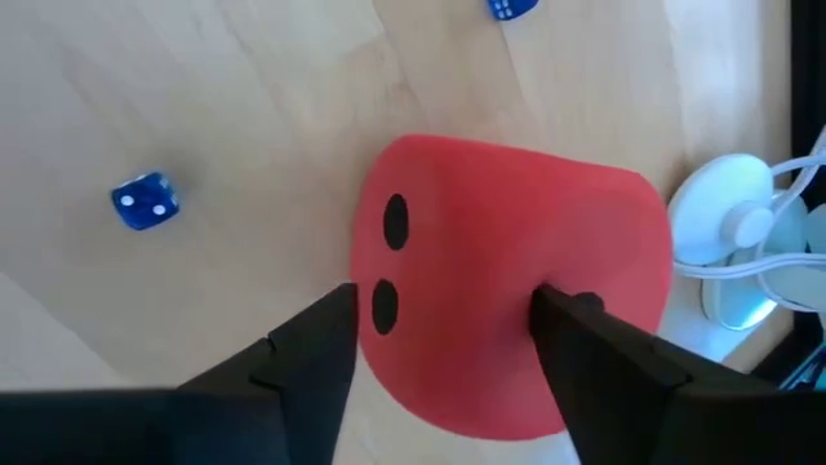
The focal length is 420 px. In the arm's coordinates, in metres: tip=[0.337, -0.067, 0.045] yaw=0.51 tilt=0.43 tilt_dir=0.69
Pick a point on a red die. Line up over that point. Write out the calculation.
Red die: pixel (516, 310)
Going straight down, the gripper lands at: (451, 301)
Gap right in the picture: about 0.010 m
Gap up in the picture: about 0.002 m
Picture right, in the arm's axes = (cos(yaw), sin(yaw)) = (cos(0.51), sin(0.51)) = (0.873, 0.488)
Picture up, in the arm's axes = (-sin(yaw), cos(yaw)) = (-0.488, 0.873)
Move = gap right * picture right + gap up * picture up = 0.010 * (0.873, 0.488) + 0.002 * (-0.488, 0.873) = (0.008, 0.007) m
Target = tip + move = (0.337, -0.067) + (0.008, 0.007) = (0.345, -0.060) m
Distance to move = sqrt(0.008^2 + 0.007^2) = 0.011 m
Lined up to begin with (within 0.02 m)? 0.011 < 0.02, so yes
